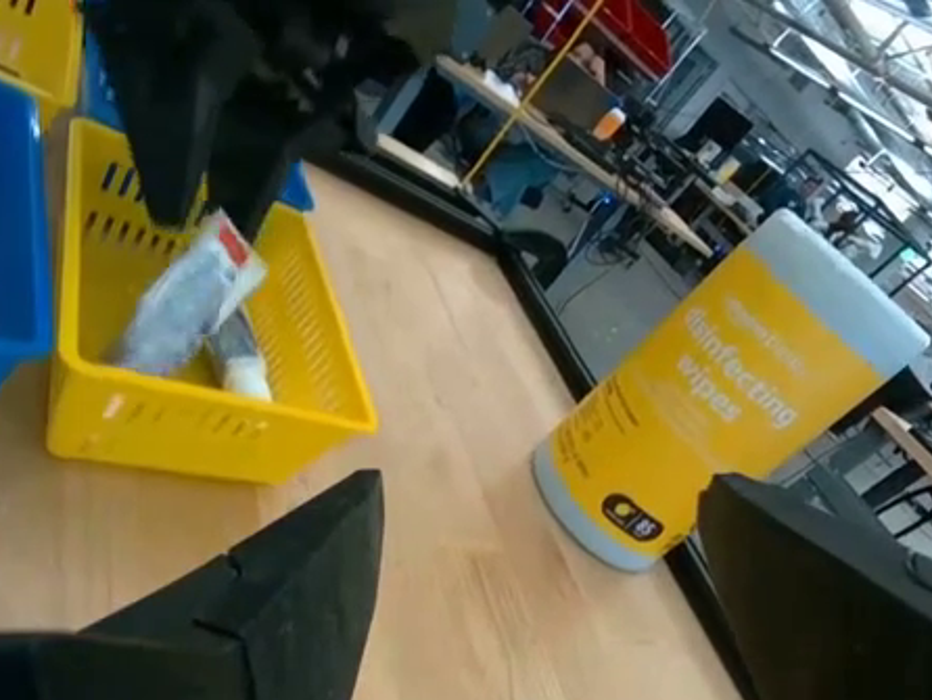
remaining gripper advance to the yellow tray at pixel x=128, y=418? 10.3cm
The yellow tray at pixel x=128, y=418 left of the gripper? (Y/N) Y
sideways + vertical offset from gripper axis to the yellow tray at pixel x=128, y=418 left: 12.2cm / down: 3.2cm
